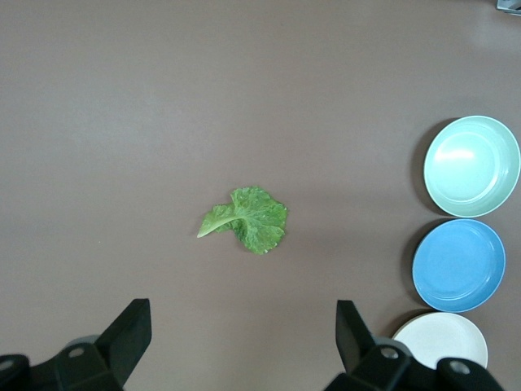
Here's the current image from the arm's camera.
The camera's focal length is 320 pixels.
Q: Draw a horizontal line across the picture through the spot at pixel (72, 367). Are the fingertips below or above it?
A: Above
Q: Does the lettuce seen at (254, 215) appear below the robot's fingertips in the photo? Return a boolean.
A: False
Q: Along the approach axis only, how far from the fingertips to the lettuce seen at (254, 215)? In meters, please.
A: 0.442 meters
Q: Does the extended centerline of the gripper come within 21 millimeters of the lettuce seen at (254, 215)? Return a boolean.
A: True
